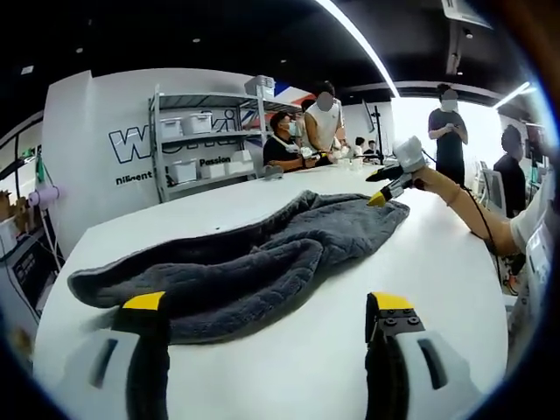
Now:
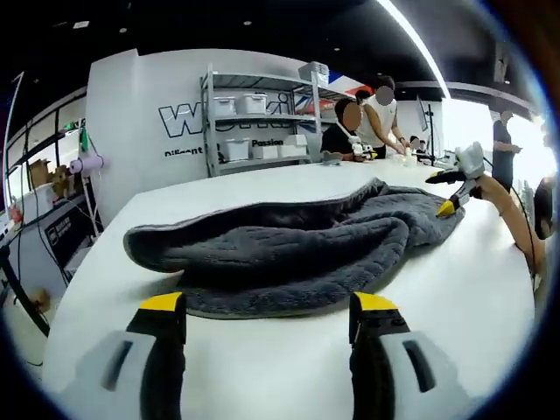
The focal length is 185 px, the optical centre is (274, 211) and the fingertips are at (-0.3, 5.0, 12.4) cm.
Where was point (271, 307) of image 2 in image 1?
[177, 336]
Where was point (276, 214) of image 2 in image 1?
[187, 249]
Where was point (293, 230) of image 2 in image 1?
[195, 265]
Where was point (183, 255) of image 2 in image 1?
[111, 293]
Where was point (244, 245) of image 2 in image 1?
[155, 282]
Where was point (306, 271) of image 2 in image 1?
[209, 303]
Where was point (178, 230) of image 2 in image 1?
[107, 272]
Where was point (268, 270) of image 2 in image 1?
[174, 304]
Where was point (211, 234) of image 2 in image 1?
[134, 273]
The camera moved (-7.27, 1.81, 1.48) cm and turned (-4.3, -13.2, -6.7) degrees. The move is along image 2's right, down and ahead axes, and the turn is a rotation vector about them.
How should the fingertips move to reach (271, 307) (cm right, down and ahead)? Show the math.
Match in image 1: (177, 336)
Lens distortion: too large to triangulate
Depth by eye ≈ 14.5 cm
Right of the camera ≈ -0.2 cm
Down from the camera ≈ 8.4 cm
From the fingertips = (right, down, depth) − fingertips = (-0.2, 8.4, 14.5) − (-0.3, 5.0, 12.4) = (0.1, 3.4, 2.1) cm
If I closed now, would that point be between the fingertips? no
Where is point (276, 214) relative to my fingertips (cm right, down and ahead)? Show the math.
Match in image 1: (187, 249)
Lens distortion: too large to triangulate
Depth by eye ≈ 24.0 cm
Right of the camera = (x − centre x) × depth ÷ focal length = (276 − 274) × 24.0 ÷ 185 = 0.3 cm
Down from the camera = (y − centre y) × depth ÷ focal length = (214 − 211) × 24.0 ÷ 185 = 0.4 cm
From the fingertips = (right, down, depth) − fingertips = (0.3, 0.4, 24.0) − (-0.3, 5.0, 12.4) = (0.6, -4.6, 11.6) cm
If I closed now, would that point be between the fingertips? no
